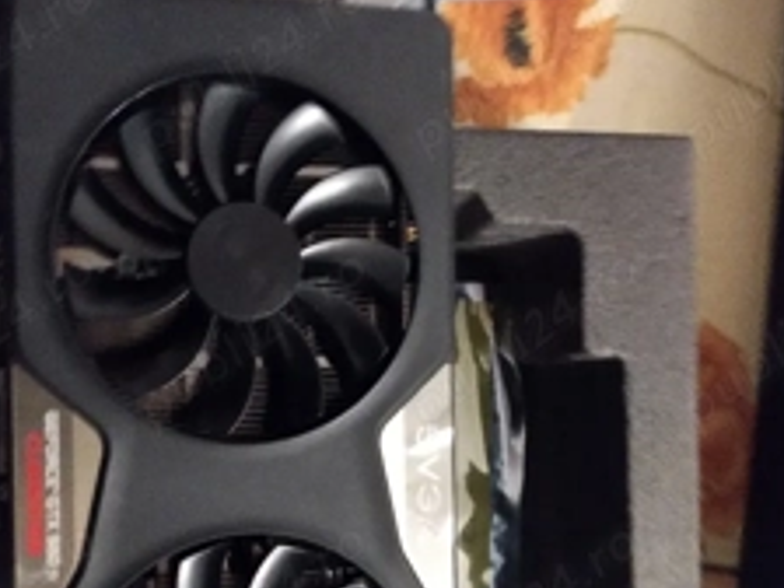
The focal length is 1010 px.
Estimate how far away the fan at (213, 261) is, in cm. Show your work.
Opposite edges: (53, 261), (416, 261)
Actual size ≈ 9.0 cm
Apparent size = 416 - 53 = 363 px
Distance = focal length * actual size / apparent size = 1010 * 9.0 / 363 = 25.0 cm
